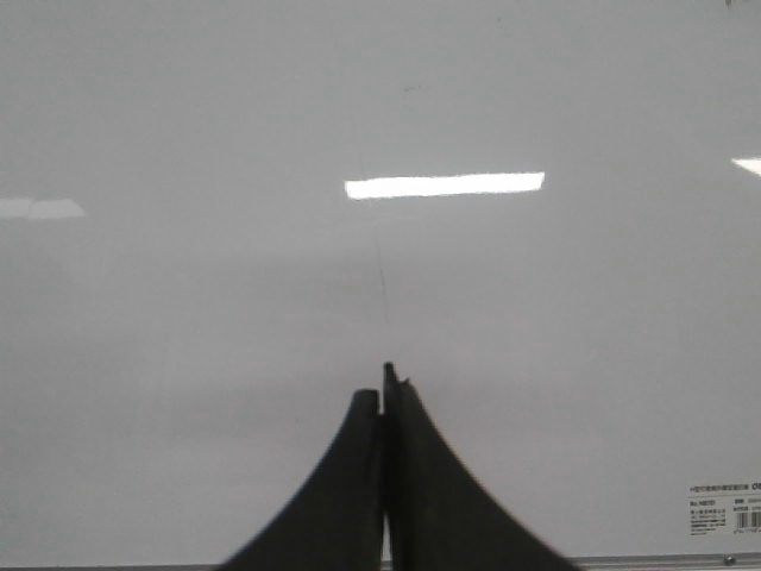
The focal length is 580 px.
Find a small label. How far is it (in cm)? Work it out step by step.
Pixel: (723, 506)
Edge pixels: (723, 484), (726, 532)
Size in the image = √((726 − 723)² + (532 − 484)²) = 48 px
Real size ≈ 2.4 cm
Distance from the camera = focal length × real size ÷ size in the image = 580 × 2.4 ÷ 48 = 29.0 cm
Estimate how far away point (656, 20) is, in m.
0.289
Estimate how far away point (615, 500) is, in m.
0.300
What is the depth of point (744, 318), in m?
0.293
